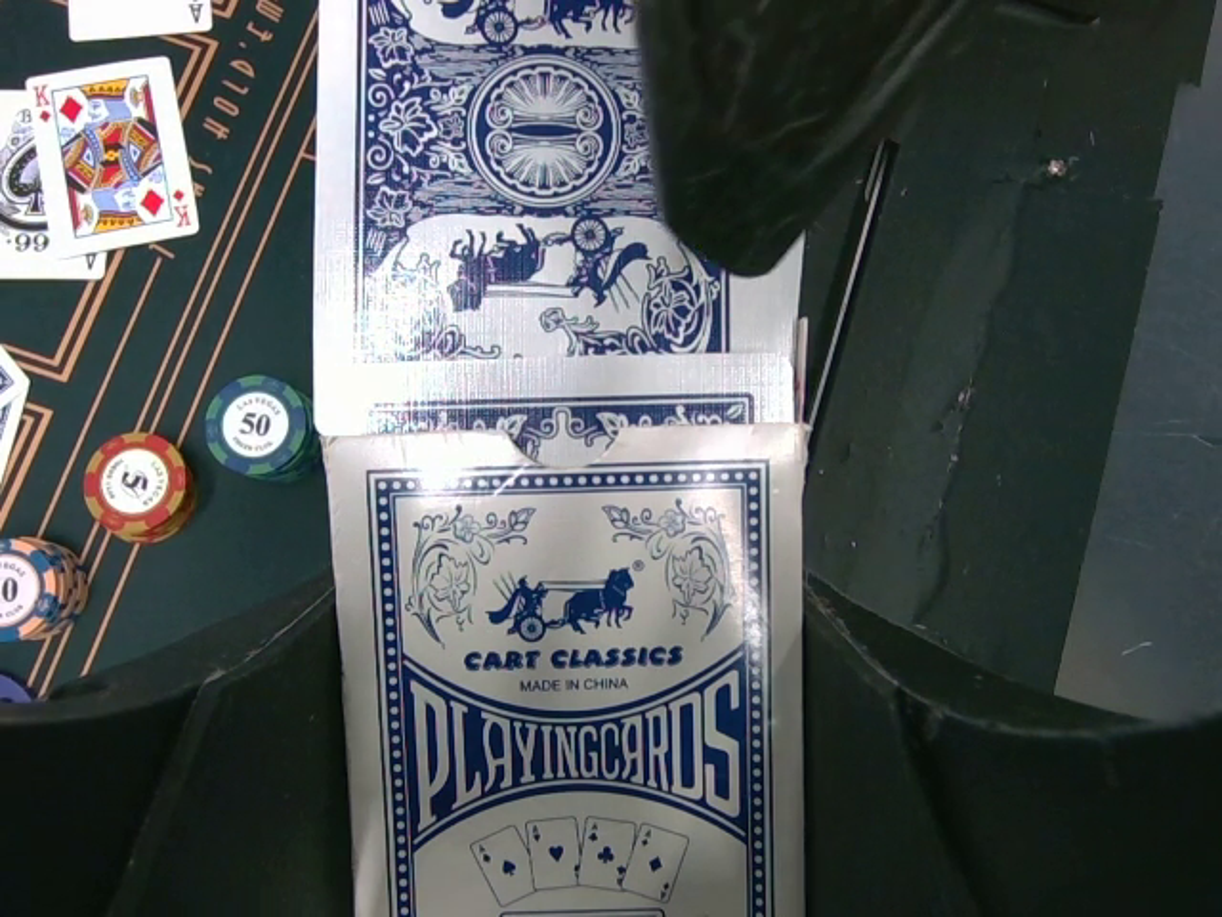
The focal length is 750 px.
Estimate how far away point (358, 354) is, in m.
0.102
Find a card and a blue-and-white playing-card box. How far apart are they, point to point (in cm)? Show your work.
Card: pixel (107, 128), depth ≈ 33.5 cm
Blue-and-white playing-card box: pixel (569, 640), depth ≈ 10.2 cm
Difference across the image ≈ 28.2 cm
Depth difference = 33.5 − 10.2 = 23.3 cm
Straight-line distance = √(difference across the image² + depth difference²) = √(28.2² + 23.3²) = 36.6 cm
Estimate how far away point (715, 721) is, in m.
0.067
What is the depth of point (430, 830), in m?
0.086
